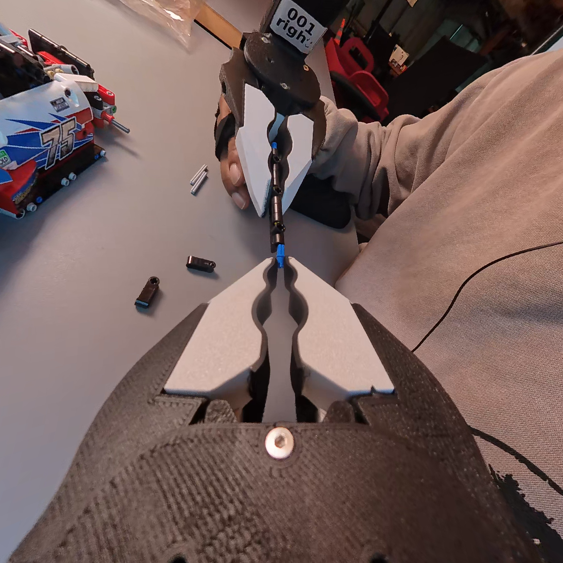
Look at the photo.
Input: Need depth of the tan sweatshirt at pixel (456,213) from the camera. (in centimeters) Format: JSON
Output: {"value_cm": 22.4}
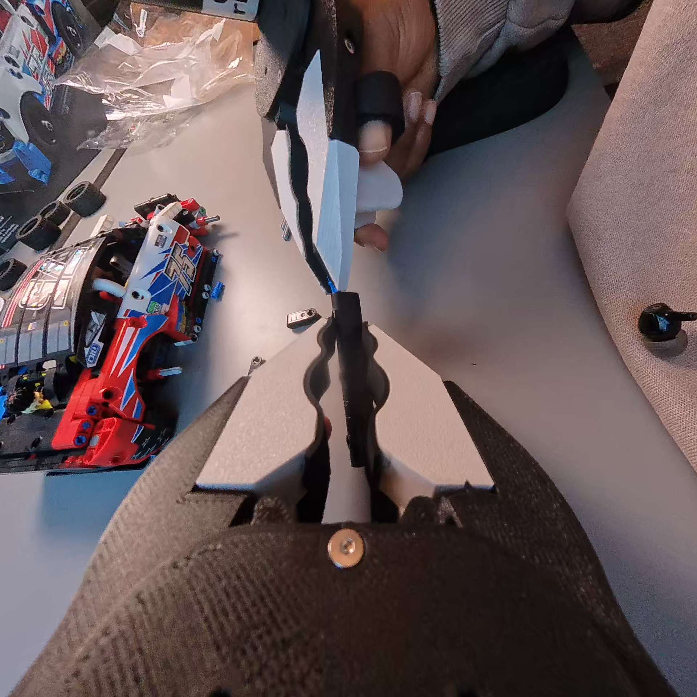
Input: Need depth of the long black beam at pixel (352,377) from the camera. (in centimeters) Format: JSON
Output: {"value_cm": 14.5}
